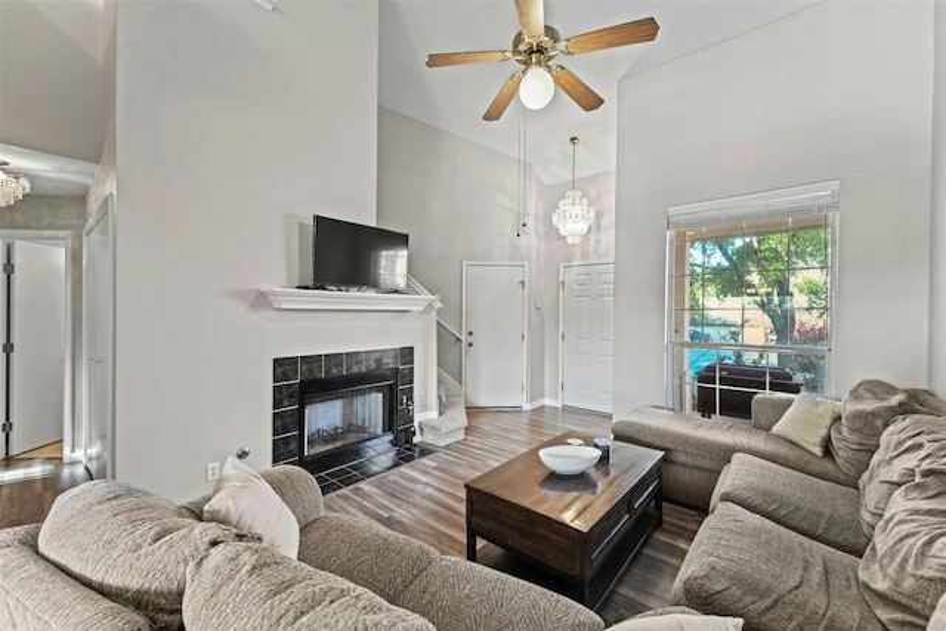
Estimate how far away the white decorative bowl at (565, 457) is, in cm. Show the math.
Opposite edges: (537, 455), (601, 455)
True size ≈ 32.3 cm
Apparent size = 601 − 537 = 64 px
Focal length ≈ 410 px
Depth = focal length × true size ÷ apparent size = 410 × 32.3 ÷ 64 = 206.9 cm
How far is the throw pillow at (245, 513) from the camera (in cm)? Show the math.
Opposite edges: (203, 506), (298, 549)
True size ≈ 32.0 cm
Apparent size = √((298 − 203)² + (549 − 506)²) = 104 px
Depth = focal length × true size ÷ apparent size = 410 × 32.0 ÷ 104 = 126.2 cm
